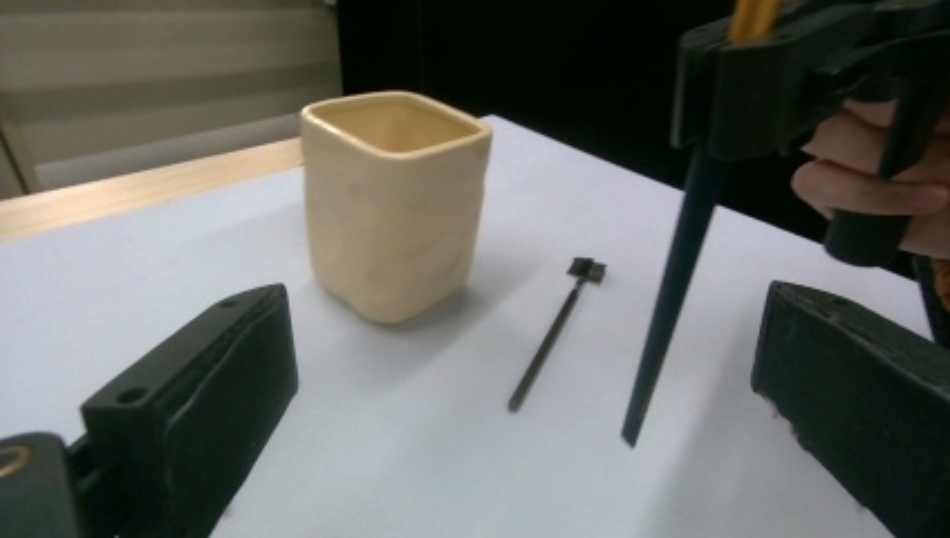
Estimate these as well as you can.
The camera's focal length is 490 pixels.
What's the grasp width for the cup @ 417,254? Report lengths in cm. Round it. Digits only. 10
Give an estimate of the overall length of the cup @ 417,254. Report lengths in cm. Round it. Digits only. 14
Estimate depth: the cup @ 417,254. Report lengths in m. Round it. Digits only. 0.26
